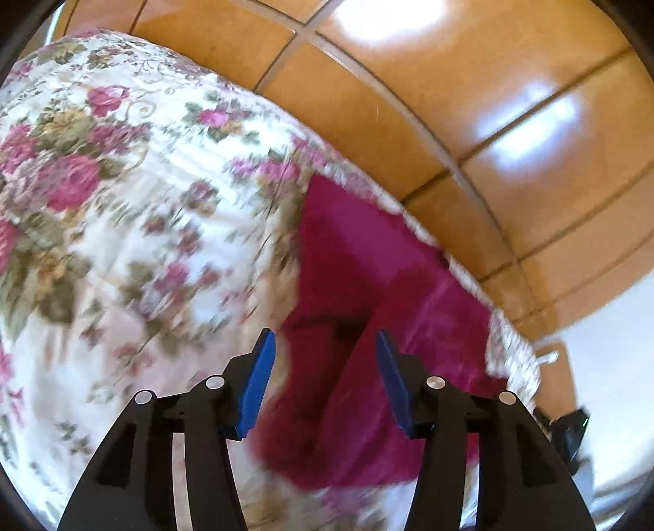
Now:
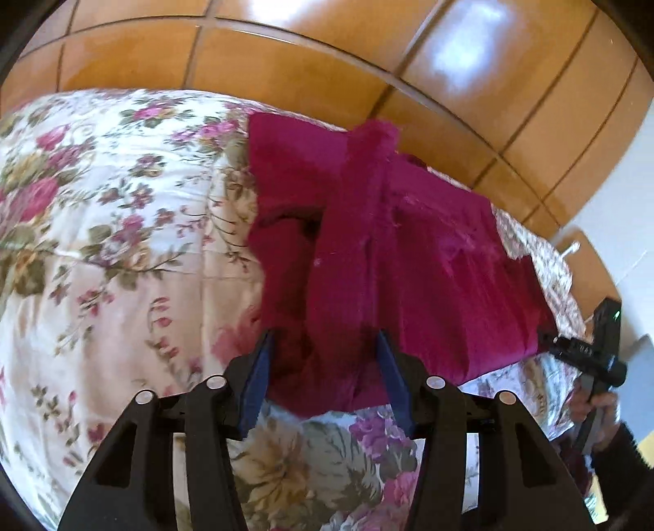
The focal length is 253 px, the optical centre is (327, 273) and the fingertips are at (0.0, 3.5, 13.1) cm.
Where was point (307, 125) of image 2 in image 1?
[365, 205]
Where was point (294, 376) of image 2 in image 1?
[299, 456]
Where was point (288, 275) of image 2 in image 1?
[314, 384]
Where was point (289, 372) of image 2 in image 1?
[296, 451]
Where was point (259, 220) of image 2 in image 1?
[298, 315]
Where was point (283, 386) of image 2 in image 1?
[288, 460]
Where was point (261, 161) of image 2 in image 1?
[313, 238]
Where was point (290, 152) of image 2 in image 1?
[341, 235]
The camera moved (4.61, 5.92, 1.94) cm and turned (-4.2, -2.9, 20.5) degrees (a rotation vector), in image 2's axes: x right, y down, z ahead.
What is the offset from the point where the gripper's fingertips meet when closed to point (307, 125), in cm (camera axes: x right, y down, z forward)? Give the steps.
Same point in image 1: (365, 205)
Lens distortion: too large to triangulate
Estimated depth ≈ 25.4 cm
Right of the camera ≈ -2.3 cm
Down from the camera ≈ -17.0 cm
From the fingertips = (right, down, depth) - fingertips = (-2.3, -17.0, 25.4) - (0.0, 3.5, 13.1) = (-2.3, -20.5, 12.3) cm
Is that point where the fingertips would close? no
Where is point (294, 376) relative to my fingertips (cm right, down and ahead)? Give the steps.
Same point in image 1: (299, 456)
Lens distortion: too large to triangulate
Estimated depth ≈ 11.3 cm
Right of the camera ≈ -1.6 cm
Down from the camera ≈ 5.0 cm
From the fingertips = (right, down, depth) - fingertips = (-1.6, 5.0, 11.3) - (0.0, 3.5, 13.1) = (-1.6, 1.5, -1.8) cm
Is that point where the fingertips would close? yes
